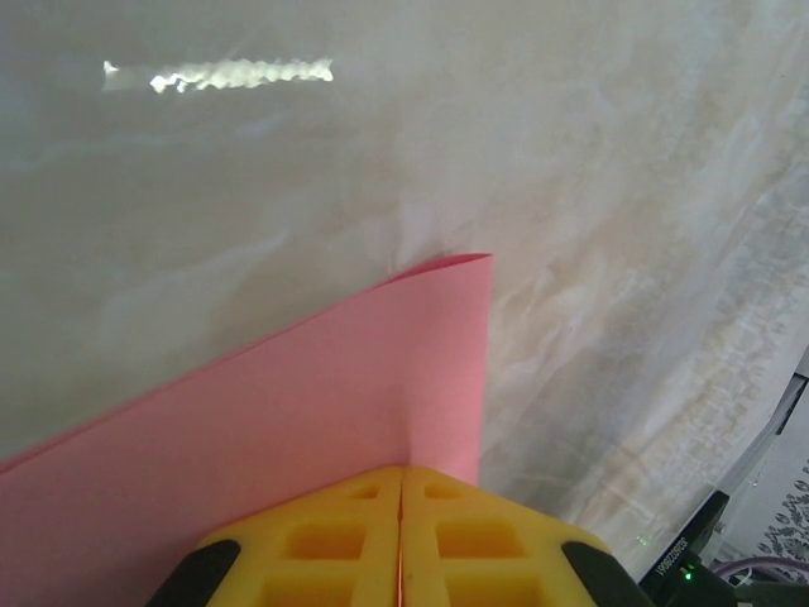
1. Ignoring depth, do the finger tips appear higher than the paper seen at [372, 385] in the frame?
No.
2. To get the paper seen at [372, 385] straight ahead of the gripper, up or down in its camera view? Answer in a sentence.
Camera frame says up.
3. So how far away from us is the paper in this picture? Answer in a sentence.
The paper sits about 0.075m away.
